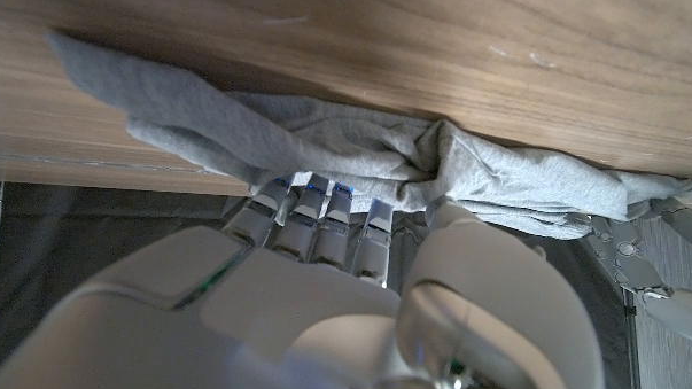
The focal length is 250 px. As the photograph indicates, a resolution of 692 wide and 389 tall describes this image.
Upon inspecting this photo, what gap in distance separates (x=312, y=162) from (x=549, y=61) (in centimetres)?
9.1

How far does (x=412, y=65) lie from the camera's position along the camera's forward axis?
9.2 centimetres

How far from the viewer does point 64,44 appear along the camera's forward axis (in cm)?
8.5

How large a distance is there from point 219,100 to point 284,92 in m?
0.026

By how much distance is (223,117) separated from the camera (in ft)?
0.332

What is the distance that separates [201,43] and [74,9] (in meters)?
0.032

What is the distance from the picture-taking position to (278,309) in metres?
0.062

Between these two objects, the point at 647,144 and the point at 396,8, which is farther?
the point at 647,144

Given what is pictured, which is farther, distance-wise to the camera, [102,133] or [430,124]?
[102,133]

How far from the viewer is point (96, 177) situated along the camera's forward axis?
1.193 feet

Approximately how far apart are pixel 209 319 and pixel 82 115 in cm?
16.6

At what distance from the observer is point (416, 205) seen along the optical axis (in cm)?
12.3

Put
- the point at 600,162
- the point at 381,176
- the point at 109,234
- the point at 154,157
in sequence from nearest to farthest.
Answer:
the point at 381,176
the point at 600,162
the point at 154,157
the point at 109,234

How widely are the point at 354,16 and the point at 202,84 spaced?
0.201 feet

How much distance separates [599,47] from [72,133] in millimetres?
291

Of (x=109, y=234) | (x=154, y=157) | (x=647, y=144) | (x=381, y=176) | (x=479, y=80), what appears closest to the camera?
(x=479, y=80)

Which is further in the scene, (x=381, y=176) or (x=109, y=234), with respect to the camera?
(x=109, y=234)

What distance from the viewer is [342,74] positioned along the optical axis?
9.9 centimetres

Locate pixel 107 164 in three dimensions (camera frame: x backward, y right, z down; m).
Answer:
(-0.279, -0.257, -0.029)

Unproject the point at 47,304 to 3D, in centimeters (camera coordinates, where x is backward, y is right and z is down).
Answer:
(-45.6, -52.9, 18.1)

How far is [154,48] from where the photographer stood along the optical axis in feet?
0.291

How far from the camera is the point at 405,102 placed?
0.118 meters

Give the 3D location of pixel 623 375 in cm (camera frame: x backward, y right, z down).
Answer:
(-76.0, 86.0, 51.9)
